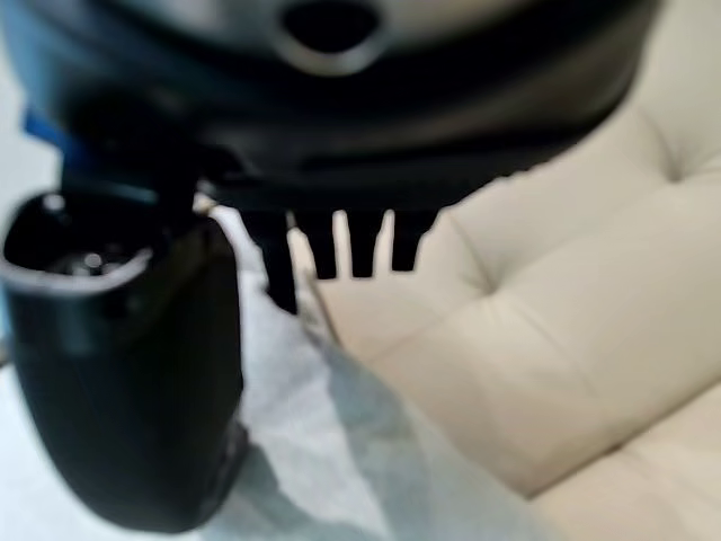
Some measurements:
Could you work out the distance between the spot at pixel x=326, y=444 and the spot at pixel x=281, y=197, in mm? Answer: The spot at pixel x=326, y=444 and the spot at pixel x=281, y=197 are 92 millimeters apart.
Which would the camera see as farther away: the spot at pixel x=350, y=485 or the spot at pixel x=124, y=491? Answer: Comparing the spot at pixel x=350, y=485 with the spot at pixel x=124, y=491, the object at greater depth is the spot at pixel x=350, y=485.
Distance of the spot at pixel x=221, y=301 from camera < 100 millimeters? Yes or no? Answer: yes
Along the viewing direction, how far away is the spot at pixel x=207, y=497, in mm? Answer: The spot at pixel x=207, y=497 appears at a camera distance of 82 millimeters.
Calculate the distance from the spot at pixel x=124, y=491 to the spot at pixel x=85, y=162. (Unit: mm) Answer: The real-world distance between the spot at pixel x=124, y=491 and the spot at pixel x=85, y=162 is approximately 58 millimeters.
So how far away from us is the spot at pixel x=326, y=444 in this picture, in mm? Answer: The scene depth at the spot at pixel x=326, y=444 is 122 millimeters.
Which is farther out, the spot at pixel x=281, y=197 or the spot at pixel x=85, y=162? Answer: Checking the spot at pixel x=281, y=197 against the spot at pixel x=85, y=162, the farther from the camera turns out to be the spot at pixel x=281, y=197.
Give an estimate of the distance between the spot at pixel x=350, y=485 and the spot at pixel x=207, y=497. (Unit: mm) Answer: Taking depth into account, the spot at pixel x=350, y=485 and the spot at pixel x=207, y=497 are 52 millimeters apart.
